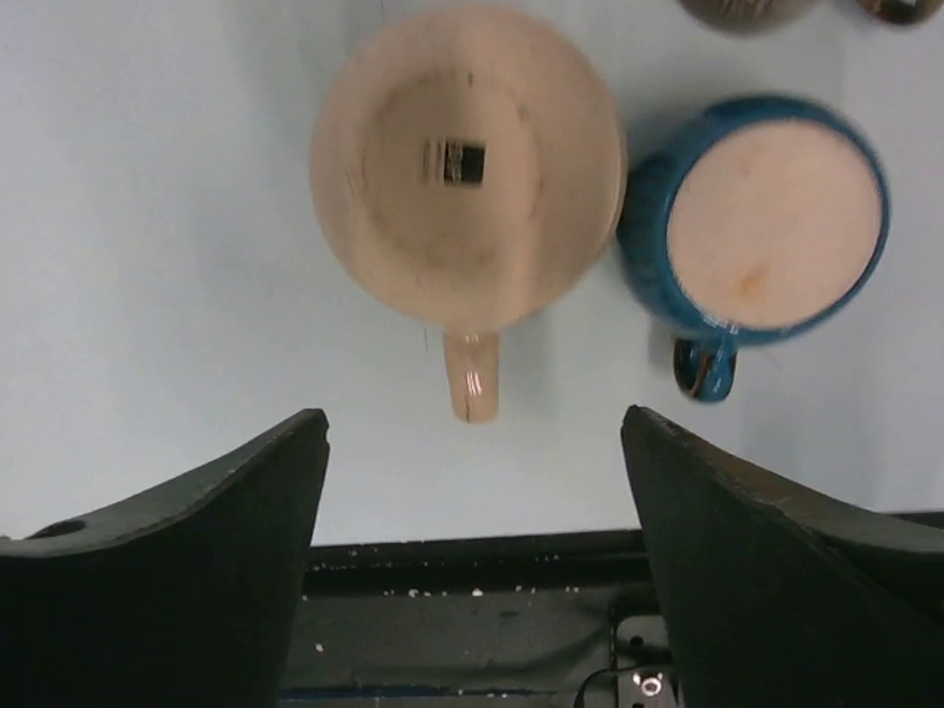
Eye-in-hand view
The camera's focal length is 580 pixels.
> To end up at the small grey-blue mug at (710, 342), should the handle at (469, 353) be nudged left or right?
right
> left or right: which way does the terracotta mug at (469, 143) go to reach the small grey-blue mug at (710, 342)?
right
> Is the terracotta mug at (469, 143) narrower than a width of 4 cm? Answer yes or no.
no
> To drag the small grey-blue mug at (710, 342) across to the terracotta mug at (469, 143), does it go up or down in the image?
up
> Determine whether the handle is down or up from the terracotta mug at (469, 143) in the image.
down
